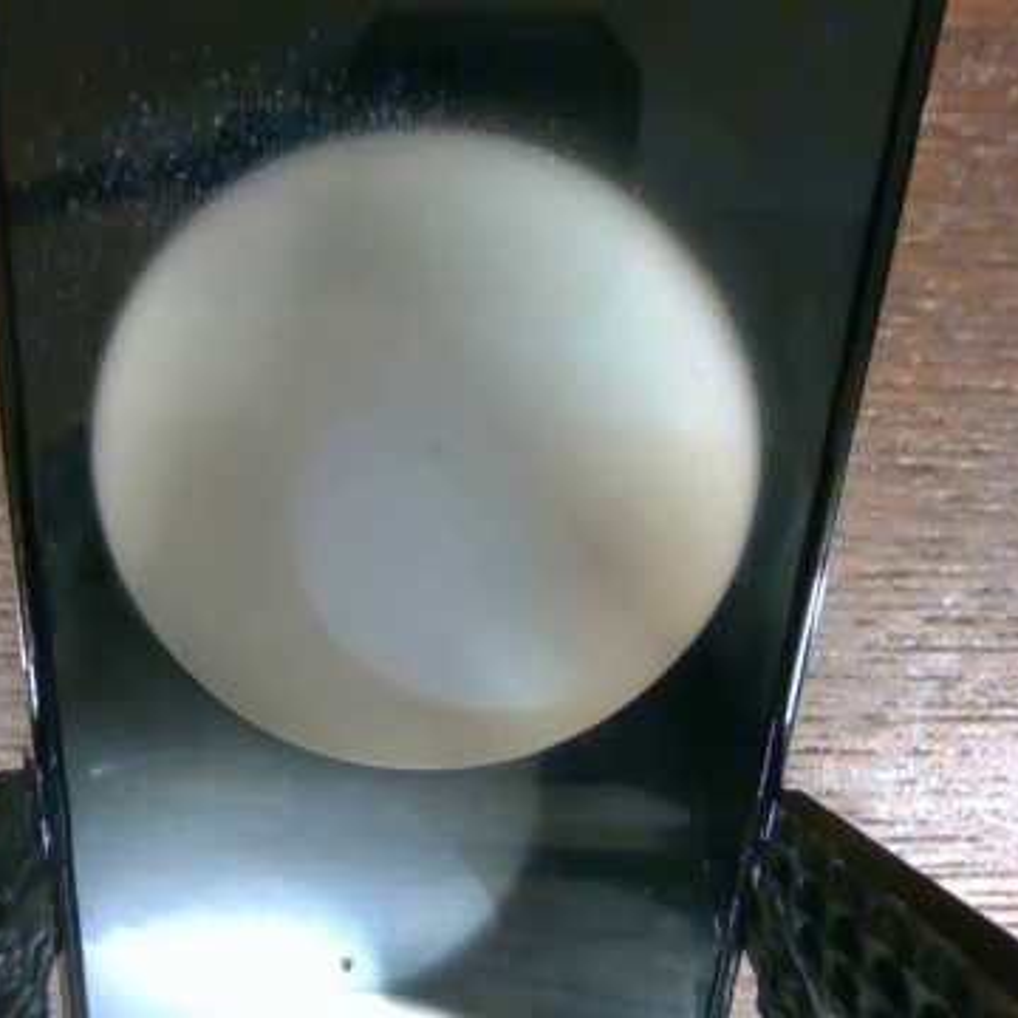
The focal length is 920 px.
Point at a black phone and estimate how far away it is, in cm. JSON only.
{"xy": [295, 880], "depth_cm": 9.7}
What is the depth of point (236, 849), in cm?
9.6
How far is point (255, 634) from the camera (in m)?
0.09
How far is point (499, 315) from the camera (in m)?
0.07
